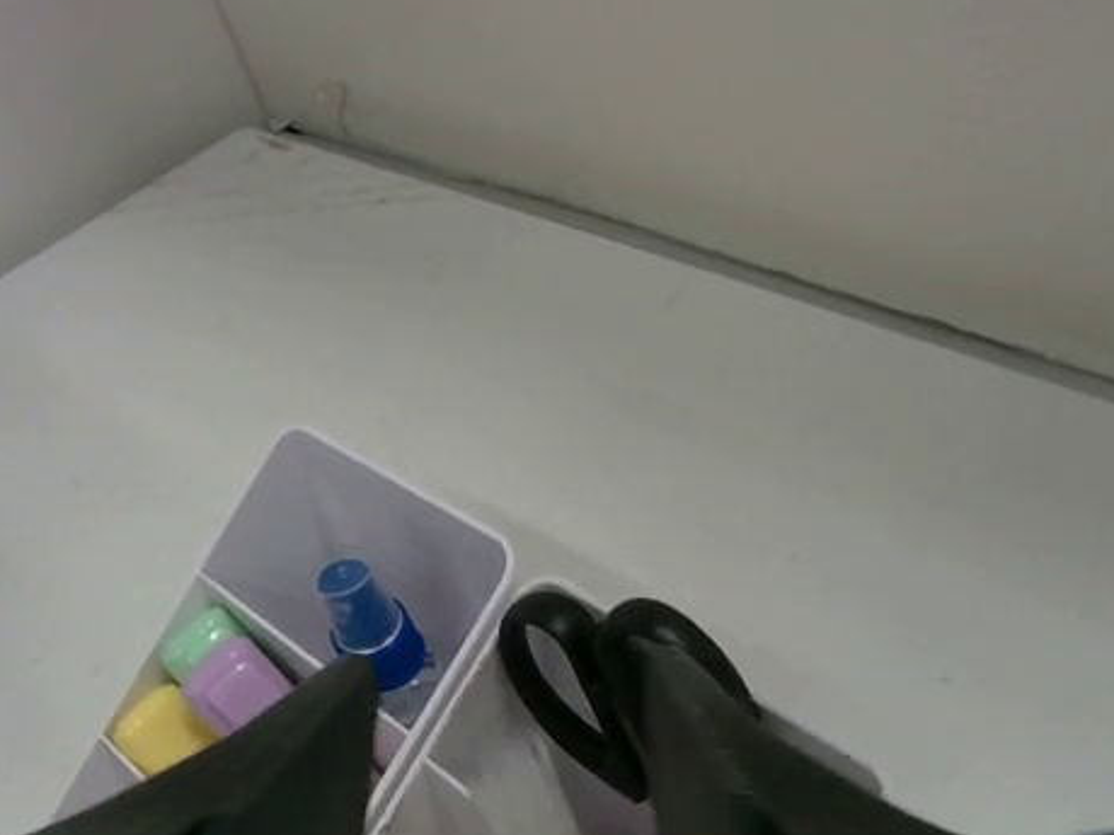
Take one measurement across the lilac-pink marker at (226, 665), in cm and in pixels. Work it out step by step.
True span ≈ 2.2 cm
Edge pixels: (188, 698), (253, 644)
Span in the image = √((253 − 188)² + (698 − 644)²) = 85 px
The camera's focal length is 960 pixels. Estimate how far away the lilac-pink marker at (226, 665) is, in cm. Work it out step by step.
Distance from the camera = focal length × true span / span in the image = 960 × 2.2 / 85 = 24.8 cm
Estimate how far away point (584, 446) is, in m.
0.44
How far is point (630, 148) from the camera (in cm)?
53.3
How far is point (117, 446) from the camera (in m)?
0.51
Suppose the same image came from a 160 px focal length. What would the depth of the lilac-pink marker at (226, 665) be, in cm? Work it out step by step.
Distance from the camera = focal length × true span / span in the image = 160 × 2.2 / 85 = 4.1 cm
